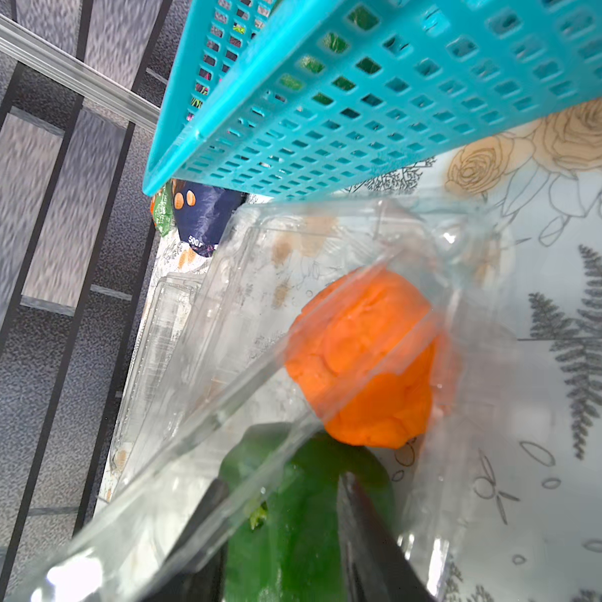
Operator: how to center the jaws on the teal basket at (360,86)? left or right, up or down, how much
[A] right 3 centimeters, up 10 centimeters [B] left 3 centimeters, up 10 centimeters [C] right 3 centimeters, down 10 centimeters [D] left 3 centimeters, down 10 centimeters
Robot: A
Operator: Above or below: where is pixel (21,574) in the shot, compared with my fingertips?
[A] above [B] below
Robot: B
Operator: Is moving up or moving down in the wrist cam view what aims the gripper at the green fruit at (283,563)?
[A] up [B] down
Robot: B
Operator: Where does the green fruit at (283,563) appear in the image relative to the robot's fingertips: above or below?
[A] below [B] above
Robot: A
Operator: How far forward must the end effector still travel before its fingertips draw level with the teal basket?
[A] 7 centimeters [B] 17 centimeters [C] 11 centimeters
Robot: A
